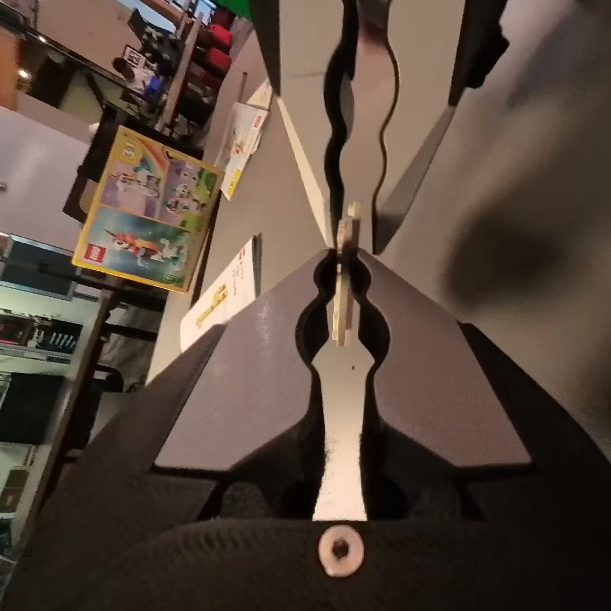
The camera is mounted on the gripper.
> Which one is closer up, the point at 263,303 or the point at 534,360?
Should be the point at 263,303.
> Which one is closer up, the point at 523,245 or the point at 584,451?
Should be the point at 584,451.
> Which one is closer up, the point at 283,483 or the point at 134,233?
Should be the point at 283,483.
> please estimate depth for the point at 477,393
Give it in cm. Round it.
The depth is 7 centimetres.
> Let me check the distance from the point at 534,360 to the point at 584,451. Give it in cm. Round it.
About 8 centimetres, straight-line.
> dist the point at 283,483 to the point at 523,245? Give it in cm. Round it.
Best guess: 13 centimetres.
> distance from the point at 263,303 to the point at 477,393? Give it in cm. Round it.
I'd say 6 centimetres.
